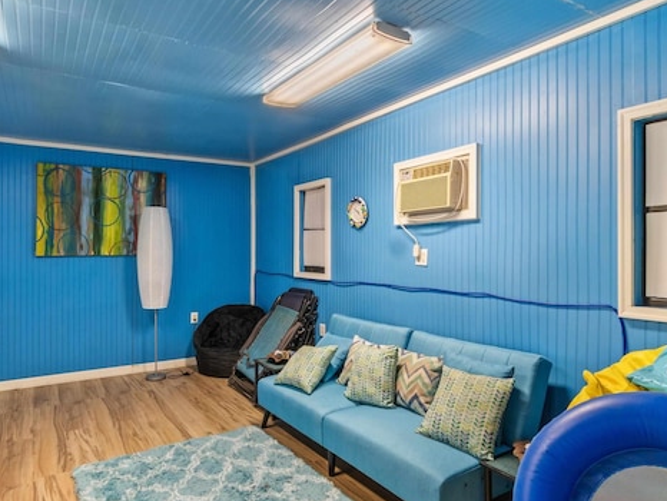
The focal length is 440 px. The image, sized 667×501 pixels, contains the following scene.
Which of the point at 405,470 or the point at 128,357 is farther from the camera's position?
the point at 128,357

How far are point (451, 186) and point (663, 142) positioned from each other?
108 centimetres

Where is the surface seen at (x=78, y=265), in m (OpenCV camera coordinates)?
(-2.67, 0.16, 4.52)

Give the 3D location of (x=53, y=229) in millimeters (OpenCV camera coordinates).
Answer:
(-2830, -206, 4368)

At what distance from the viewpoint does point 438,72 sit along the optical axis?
2815mm

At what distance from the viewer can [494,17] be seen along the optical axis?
2.16 metres

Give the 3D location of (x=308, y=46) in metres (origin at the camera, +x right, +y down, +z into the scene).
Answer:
(-0.14, -1.11, 2.46)

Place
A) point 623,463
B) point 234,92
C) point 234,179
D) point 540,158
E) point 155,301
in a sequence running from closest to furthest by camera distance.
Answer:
point 623,463 → point 540,158 → point 234,92 → point 155,301 → point 234,179

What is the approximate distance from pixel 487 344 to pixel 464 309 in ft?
0.85

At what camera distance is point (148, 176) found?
4879 mm

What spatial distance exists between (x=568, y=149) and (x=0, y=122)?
170 inches

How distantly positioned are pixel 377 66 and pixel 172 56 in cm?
119

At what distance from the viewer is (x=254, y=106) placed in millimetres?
3446

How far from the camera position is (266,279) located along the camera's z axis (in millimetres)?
5290

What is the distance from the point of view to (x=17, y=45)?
2318 mm

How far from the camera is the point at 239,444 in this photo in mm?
3035

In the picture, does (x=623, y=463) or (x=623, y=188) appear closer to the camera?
(x=623, y=463)

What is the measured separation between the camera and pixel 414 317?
3.26 meters

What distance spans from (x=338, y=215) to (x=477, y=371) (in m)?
2.02

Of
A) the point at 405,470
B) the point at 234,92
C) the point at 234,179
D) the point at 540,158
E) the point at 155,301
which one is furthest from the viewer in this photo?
the point at 234,179

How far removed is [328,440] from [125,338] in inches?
124

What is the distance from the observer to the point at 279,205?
5.02m

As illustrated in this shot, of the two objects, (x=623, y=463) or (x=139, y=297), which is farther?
(x=139, y=297)
